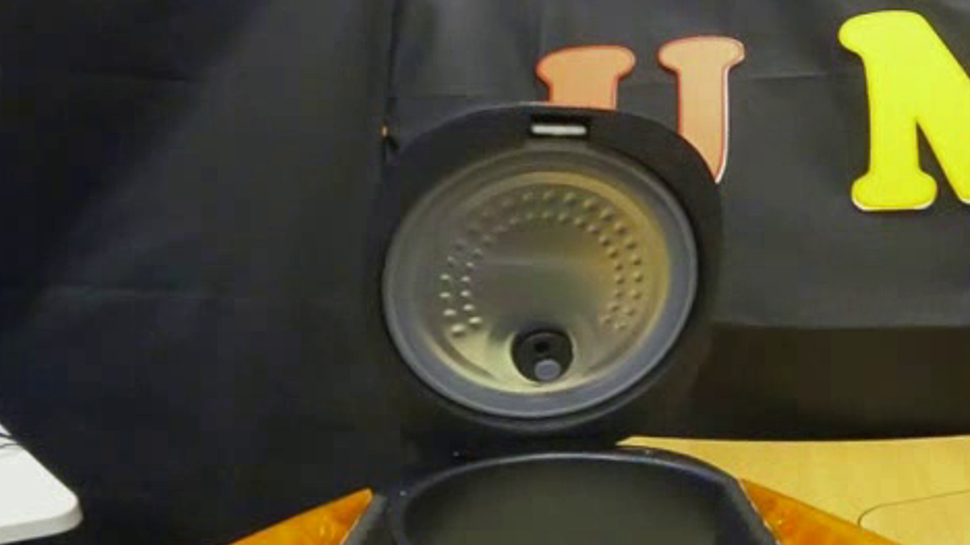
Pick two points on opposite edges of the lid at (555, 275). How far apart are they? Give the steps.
Physical size ~ 19.5 cm
Edges: (373, 281), (714, 270)
Size in the image = sqrt((714 - 373)**2 + (281 - 270)**2) = 341 px
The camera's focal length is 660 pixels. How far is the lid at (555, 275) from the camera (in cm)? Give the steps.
Depth = focal length * physical size / size in the image = 660 * 19.5 / 341 = 37.7 cm
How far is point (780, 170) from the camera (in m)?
0.799
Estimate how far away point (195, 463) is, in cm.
81.6
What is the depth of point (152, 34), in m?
0.781
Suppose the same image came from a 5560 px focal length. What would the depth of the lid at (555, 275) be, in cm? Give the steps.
Depth = focal length * physical size / size in the image = 5560 * 19.5 / 341 = 317.9 cm
